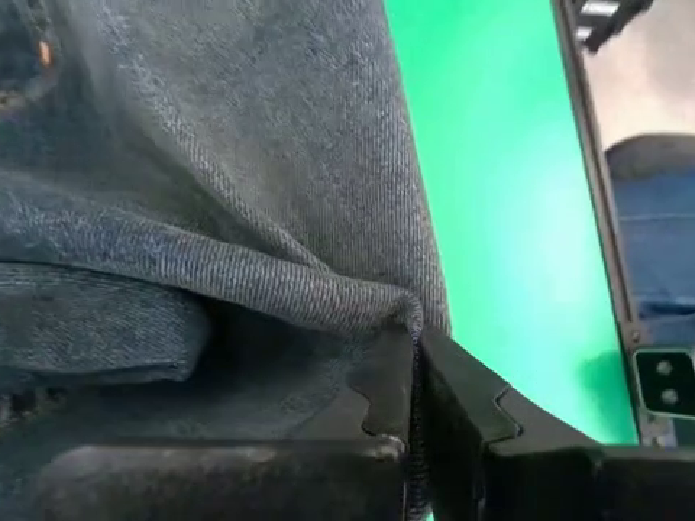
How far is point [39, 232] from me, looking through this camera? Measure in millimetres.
128
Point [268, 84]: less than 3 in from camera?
Nope
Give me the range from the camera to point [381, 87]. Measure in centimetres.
13.8
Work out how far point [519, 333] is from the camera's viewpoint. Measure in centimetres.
31.7
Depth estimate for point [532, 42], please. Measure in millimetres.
374
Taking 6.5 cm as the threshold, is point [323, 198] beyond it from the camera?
Yep
